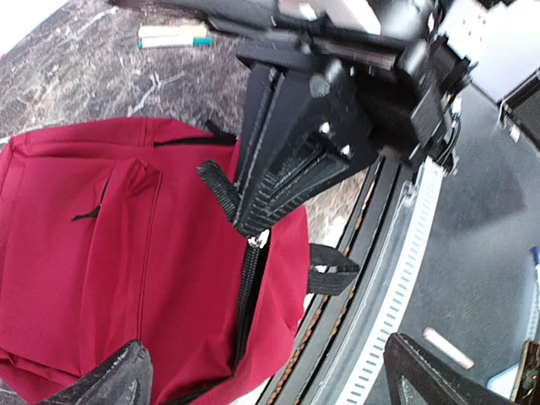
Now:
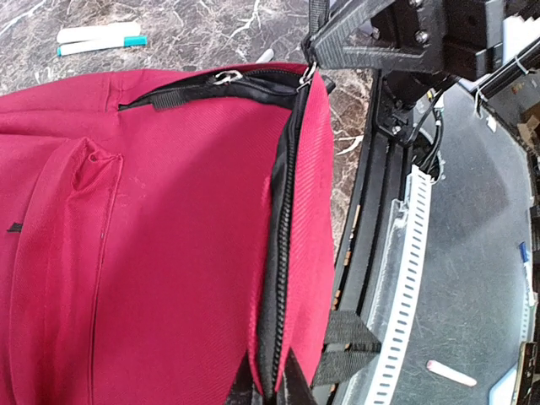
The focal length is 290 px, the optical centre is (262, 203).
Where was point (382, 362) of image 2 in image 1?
[381, 318]
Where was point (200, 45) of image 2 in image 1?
hidden
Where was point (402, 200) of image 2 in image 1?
[412, 183]
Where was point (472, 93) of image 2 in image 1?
[497, 104]
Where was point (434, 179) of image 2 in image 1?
[447, 172]
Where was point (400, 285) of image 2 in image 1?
[403, 254]
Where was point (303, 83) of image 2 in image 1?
moved
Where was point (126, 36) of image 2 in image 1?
[194, 36]
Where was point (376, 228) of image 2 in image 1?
[387, 203]
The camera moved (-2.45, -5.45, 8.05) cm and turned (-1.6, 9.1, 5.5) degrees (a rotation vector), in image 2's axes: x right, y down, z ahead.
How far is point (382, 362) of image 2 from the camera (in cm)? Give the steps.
In image 1: (381, 318)
Lens distortion: too large to triangulate
Depth: about 27.2 cm
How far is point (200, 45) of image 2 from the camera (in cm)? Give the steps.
In image 1: hidden, so can't triangulate
Depth: about 34.1 cm
